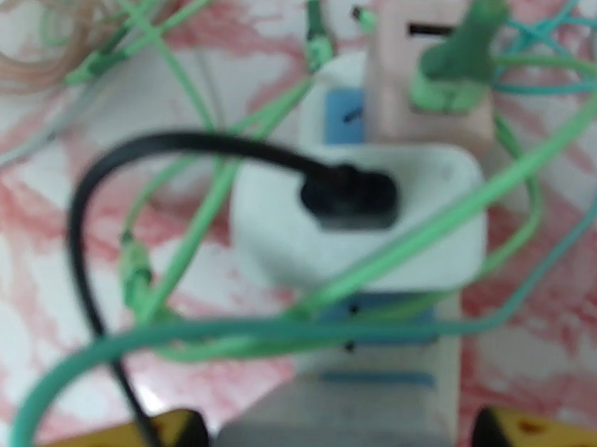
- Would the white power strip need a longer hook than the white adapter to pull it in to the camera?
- Yes.
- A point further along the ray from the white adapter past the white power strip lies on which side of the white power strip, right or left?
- Right.
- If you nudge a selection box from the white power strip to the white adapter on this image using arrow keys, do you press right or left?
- Left.
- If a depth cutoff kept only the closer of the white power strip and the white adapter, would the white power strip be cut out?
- Yes.
